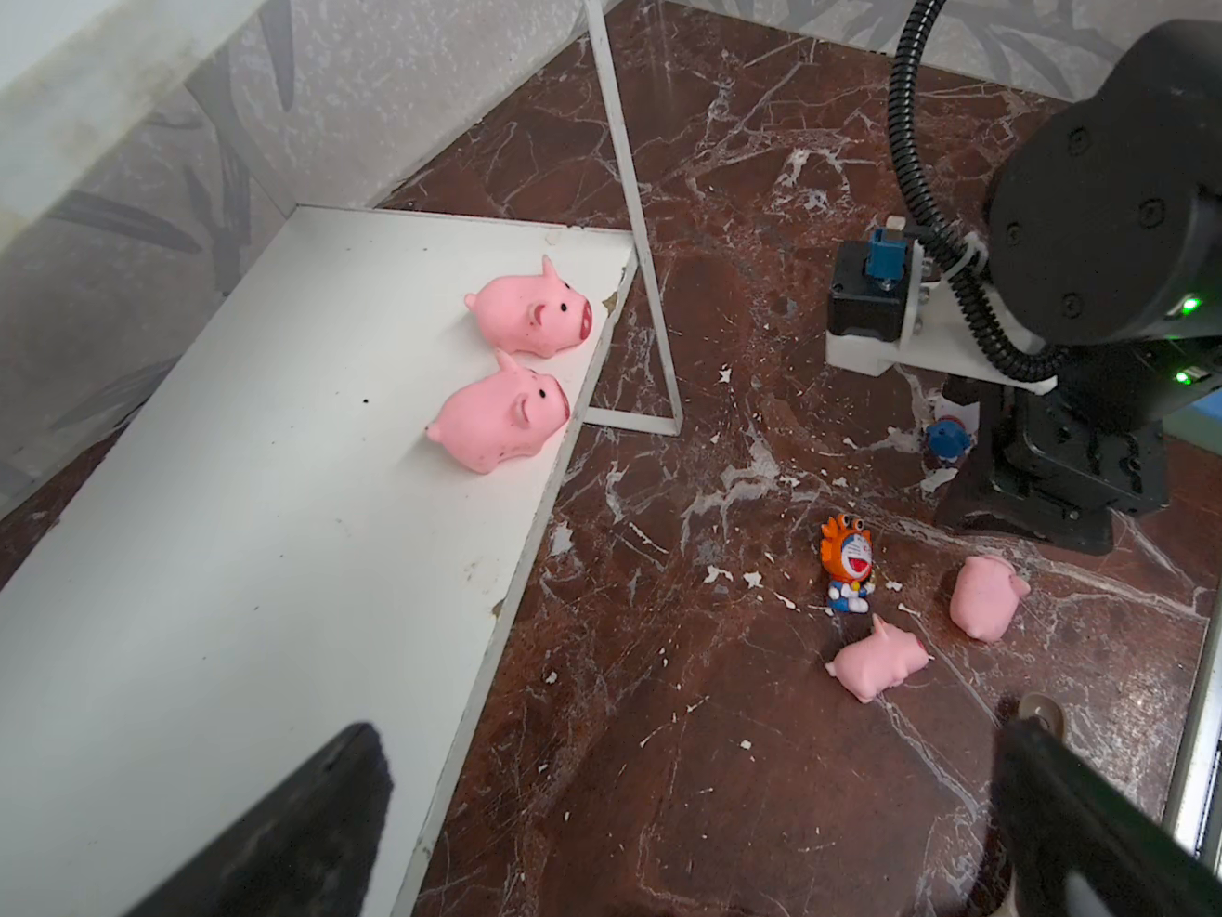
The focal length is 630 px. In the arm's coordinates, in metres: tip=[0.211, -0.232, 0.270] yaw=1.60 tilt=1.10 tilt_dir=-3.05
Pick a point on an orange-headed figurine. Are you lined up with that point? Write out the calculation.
Orange-headed figurine: pixel (847, 556)
Going straight down, the gripper lands at: (747, 848)
Gap right in the picture ≈ 0.064 m
Gap up in the picture ≈ 0.124 m
Picture right, in the arm's axes = (cos(yaw), sin(yaw)) = (cos(1.60), sin(1.60)) = (-0.029, 1.000)
Picture up, in the arm's axes = (-sin(yaw), cos(yaw)) = (-1.000, -0.029)
Move = gap right × picture right + gap up × picture up = 0.064 × (-0.029, 1.000) + 0.124 × (-1.000, -0.029) = (-0.126, 0.060) m
Target = tip + move = (0.211, -0.232) + (-0.126, 0.060) = (0.085, -0.172) m
Distance to move = √((-0.126)² + 0.060²) = 0.140 m
Lined up (within 0.02 m)? 0.140 ≥ 0.02, so no
